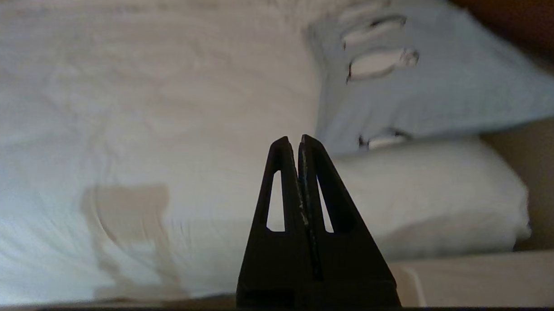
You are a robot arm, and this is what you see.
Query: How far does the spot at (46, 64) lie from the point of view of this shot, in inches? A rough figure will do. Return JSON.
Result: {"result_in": 31}
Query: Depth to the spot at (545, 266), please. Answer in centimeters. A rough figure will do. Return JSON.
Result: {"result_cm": 42}
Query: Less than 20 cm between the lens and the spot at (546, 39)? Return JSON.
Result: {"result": false}
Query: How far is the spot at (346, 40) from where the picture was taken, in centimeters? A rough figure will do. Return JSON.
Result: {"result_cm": 57}
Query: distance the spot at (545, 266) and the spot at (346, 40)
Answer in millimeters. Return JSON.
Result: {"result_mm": 486}
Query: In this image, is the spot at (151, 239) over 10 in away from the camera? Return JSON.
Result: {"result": true}
